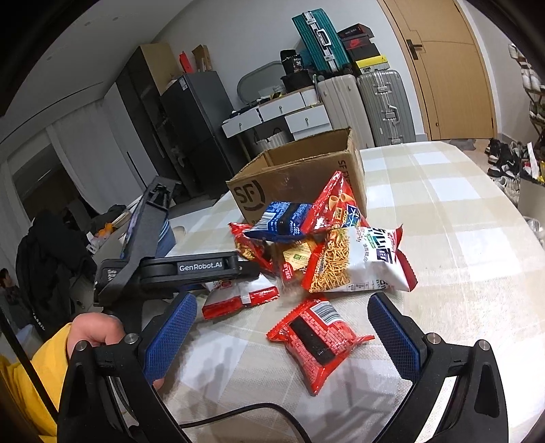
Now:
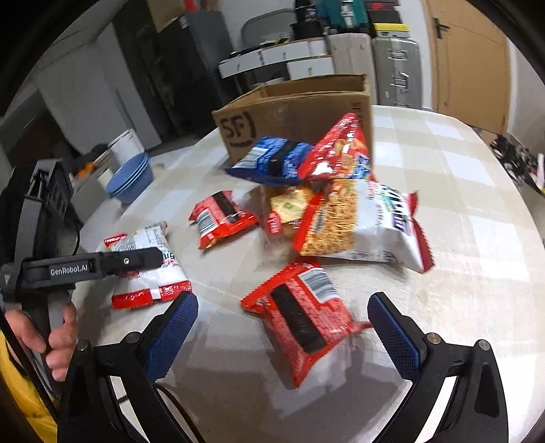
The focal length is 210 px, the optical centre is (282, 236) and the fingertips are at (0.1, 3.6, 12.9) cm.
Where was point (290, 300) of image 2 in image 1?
[304, 326]
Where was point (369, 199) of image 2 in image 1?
[358, 242]
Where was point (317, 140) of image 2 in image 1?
[314, 199]
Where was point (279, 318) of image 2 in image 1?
[296, 340]
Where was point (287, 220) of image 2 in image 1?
[297, 268]
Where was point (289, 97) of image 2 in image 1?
[288, 165]
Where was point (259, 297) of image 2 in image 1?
[281, 328]
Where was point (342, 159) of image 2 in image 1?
[335, 213]
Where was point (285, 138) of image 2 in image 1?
[289, 201]
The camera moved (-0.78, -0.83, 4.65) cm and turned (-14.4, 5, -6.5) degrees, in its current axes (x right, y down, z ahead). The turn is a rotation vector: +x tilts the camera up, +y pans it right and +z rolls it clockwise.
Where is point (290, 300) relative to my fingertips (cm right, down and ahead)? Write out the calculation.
In image 1: (304, 326)
Lens distortion: too large to triangulate
Estimated depth: about 12.9 cm
Right of the camera: about 0.5 cm
Down from the camera: about 4.1 cm
Offset = (right, down, depth) - fingertips = (0.5, 4.1, 12.9) - (0.1, 3.6, 12.9) = (0.4, 0.5, 0.0) cm
Would closing now pinch that exact spot? yes
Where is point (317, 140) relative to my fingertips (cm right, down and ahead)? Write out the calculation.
In image 1: (314, 199)
Lens distortion: too large to triangulate
Estimated depth: about 22.4 cm
Right of the camera: about 4.2 cm
Down from the camera: about -11.2 cm
Offset = (right, down, depth) - fingertips = (4.2, -11.2, 22.4) - (0.1, 3.6, 12.9) = (4.1, -14.8, 9.5) cm
Would closing now pinch that exact spot? no
